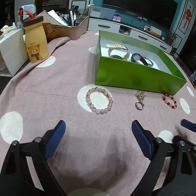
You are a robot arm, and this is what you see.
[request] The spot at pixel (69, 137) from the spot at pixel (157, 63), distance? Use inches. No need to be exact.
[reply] around 17 inches
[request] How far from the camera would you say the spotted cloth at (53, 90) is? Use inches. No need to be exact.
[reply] around 7 inches
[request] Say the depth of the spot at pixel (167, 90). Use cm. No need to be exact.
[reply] around 22 centimeters
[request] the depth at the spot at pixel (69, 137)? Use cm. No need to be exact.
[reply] around 14 centimeters
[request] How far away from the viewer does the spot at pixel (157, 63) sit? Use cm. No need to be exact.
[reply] around 33 centimeters
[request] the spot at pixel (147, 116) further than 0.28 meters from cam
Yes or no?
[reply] no
